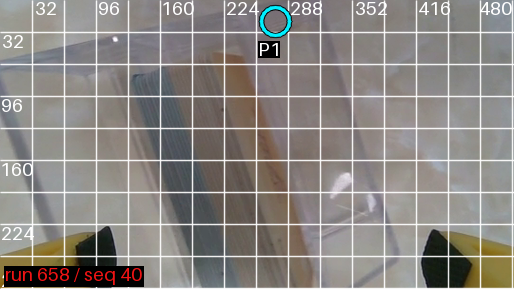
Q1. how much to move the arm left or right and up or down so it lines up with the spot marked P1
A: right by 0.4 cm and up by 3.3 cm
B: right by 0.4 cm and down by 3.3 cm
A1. A

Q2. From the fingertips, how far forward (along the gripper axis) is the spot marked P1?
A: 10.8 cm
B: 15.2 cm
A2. A

